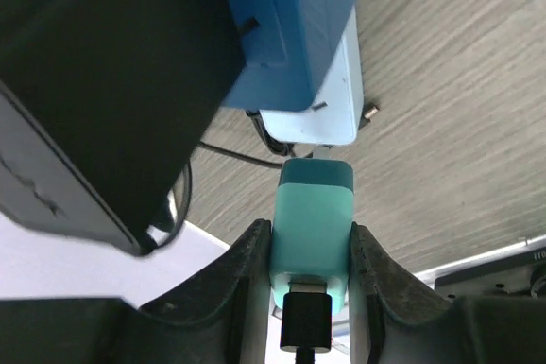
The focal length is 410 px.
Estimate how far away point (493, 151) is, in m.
0.204
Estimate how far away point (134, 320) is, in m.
0.041
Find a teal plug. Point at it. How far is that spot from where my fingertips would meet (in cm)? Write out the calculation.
Where the fingertips would meet: pixel (306, 229), depth: about 14.9 cm
Teal plug: pixel (312, 225), depth: about 13.2 cm
Forward = object depth - fingertip depth = 13.2 - 14.9 = -1.7 cm
Right of the fingertips: about 0.2 cm
Down from the fingertips: about -0.3 cm
Distance = sqrt(forward^2 + right^2 + down^2) = sqrt((-1.7)^2 + 0.2^2 + (-0.3)^2) = 1.7 cm
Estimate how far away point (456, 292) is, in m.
0.301
